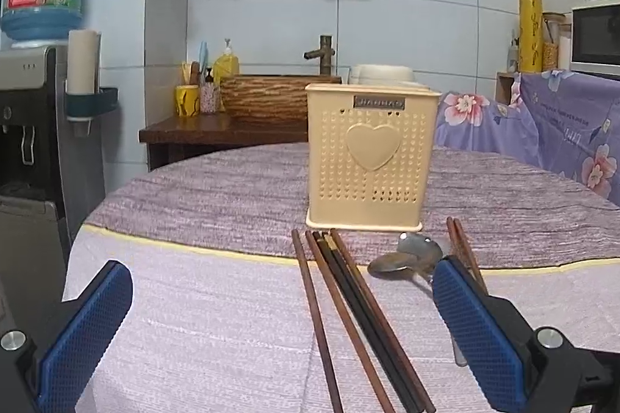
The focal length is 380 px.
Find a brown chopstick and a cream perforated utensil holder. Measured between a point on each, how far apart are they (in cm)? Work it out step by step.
Brown chopstick: pixel (299, 251), depth ≈ 35.5 cm
Cream perforated utensil holder: pixel (371, 136), depth ≈ 37.8 cm
Offset in the image plane ≈ 13.5 cm
Depth offset = 37.8 - 35.5 = 2.3 cm
Distance = sqrt(offset in the image plane^2 + depth offset^2) = sqrt(13.5^2 + 2.3^2) = 13.7 cm
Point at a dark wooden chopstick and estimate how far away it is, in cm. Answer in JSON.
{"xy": [418, 389], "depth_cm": 17.8}
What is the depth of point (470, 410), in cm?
15.7
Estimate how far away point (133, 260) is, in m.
0.328
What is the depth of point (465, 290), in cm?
8.7
